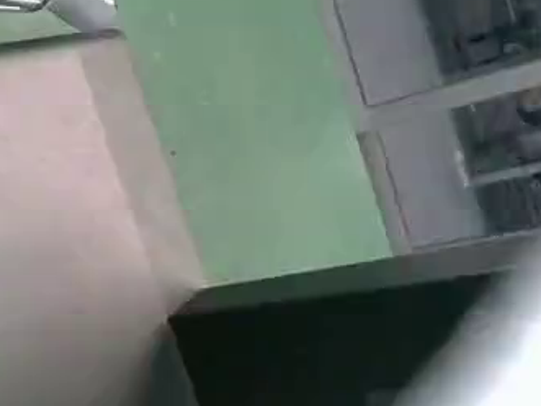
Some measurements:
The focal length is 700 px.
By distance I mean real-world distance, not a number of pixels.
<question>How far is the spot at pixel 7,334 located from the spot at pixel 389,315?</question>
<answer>15.1 cm</answer>
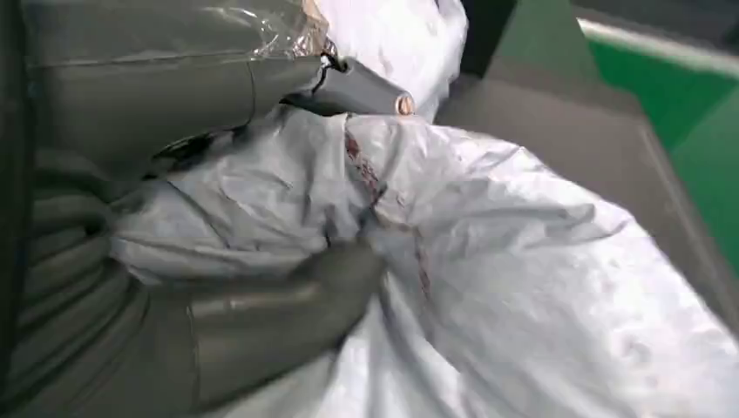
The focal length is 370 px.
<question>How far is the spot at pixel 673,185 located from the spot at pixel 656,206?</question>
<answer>2.6 cm</answer>
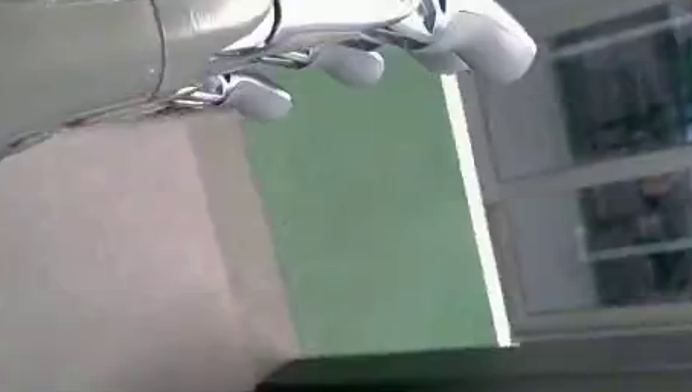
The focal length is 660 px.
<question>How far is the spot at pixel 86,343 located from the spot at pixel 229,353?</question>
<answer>8.2 cm</answer>
